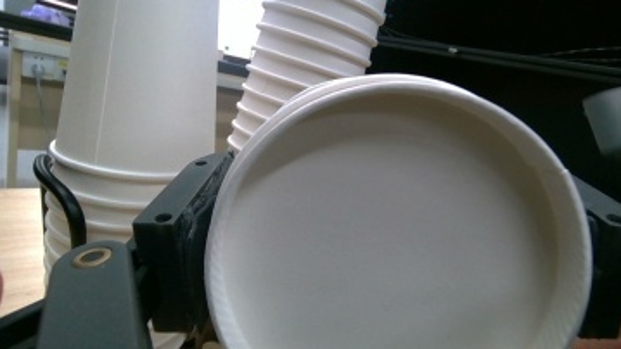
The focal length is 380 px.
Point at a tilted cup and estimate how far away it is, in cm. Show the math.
Position in the image: (398, 242)
Edges: (211, 226), (587, 226)
Apparent span = 587 - 211 = 376 px
Actual span ~ 7.4 cm
Distance = focal length * actual span / apparent span = 380 * 7.4 / 376 = 7.5 cm
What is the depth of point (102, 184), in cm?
18.0
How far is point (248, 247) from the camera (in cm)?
7.8
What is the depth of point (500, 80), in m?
1.149
